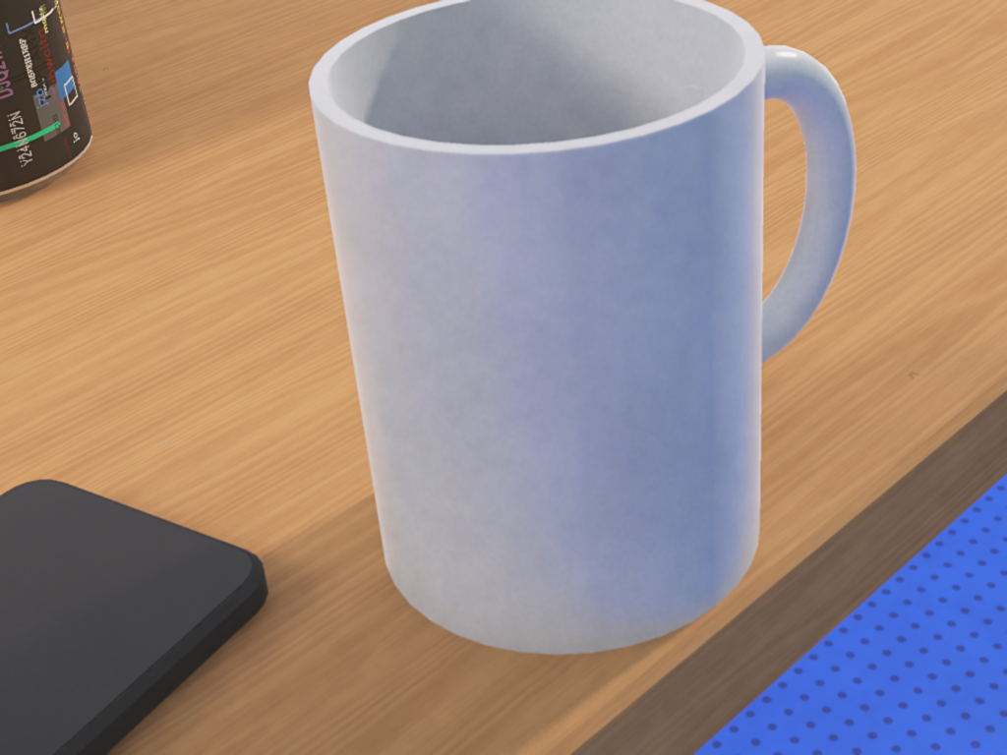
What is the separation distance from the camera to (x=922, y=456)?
31.6 centimetres

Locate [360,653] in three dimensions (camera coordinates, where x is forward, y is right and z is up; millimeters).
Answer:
(277, -26, -51)

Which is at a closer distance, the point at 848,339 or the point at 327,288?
the point at 848,339

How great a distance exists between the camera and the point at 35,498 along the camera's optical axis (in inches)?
12.32

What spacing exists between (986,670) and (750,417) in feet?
4.429

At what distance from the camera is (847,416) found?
328mm

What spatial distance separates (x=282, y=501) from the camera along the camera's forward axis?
12.55 inches

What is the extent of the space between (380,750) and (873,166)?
0.249 metres

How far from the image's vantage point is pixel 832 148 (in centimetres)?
29.6

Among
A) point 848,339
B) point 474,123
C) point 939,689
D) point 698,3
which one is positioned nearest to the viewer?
point 698,3

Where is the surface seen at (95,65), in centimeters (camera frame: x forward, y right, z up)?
(55.7, -15.1, 11.5)

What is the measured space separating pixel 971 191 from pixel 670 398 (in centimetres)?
20.1

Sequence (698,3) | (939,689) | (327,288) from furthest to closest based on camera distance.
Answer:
(939,689)
(327,288)
(698,3)

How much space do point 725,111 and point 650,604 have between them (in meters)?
0.090

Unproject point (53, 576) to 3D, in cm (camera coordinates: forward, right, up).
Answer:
(29.1, -8.7, -3.8)

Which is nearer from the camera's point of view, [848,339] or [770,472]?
[770,472]

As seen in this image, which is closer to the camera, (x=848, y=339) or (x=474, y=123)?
(x=474, y=123)

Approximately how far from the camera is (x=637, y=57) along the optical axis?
0.282 meters

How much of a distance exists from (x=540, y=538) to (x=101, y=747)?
0.083 metres

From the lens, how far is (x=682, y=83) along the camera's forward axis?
27.7 cm

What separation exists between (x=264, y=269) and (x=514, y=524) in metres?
0.174

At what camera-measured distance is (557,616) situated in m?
0.268

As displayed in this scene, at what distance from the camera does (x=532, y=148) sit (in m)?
0.221
